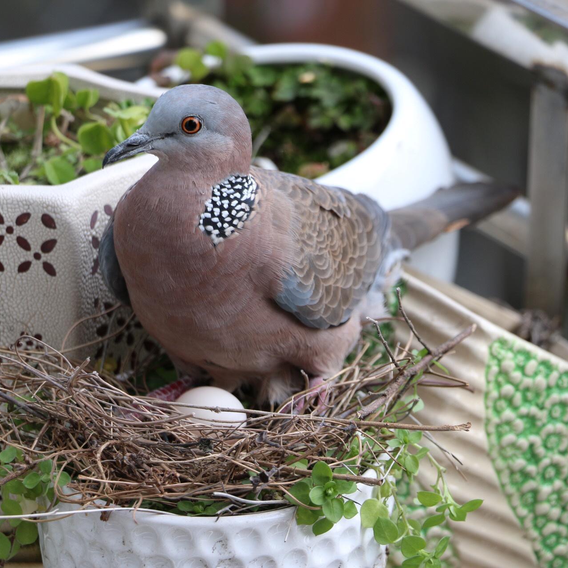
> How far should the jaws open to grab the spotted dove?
around 112 mm
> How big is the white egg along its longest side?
around 29 mm
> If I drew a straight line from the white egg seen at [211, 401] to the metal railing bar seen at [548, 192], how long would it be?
around 244 mm
